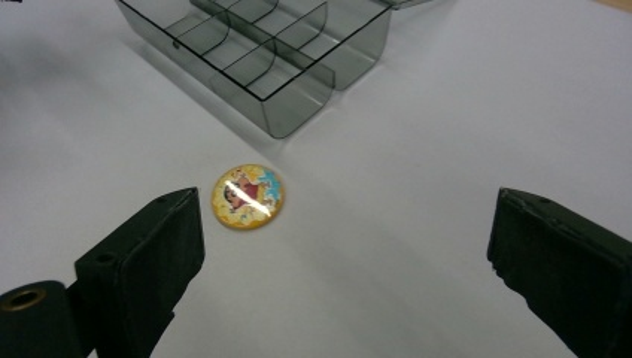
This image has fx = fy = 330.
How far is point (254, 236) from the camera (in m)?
0.19
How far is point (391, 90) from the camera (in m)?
0.24
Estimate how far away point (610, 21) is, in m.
0.27
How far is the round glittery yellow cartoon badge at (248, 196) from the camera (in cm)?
20.0
